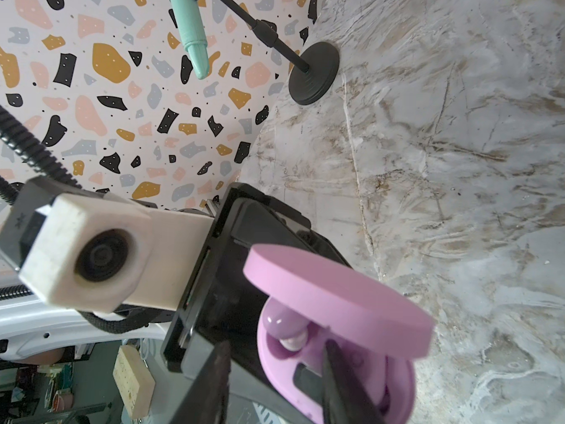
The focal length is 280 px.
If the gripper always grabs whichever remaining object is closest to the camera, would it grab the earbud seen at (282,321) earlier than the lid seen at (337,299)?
no
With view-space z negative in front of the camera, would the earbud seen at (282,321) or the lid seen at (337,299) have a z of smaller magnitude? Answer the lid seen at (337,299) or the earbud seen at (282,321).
the lid
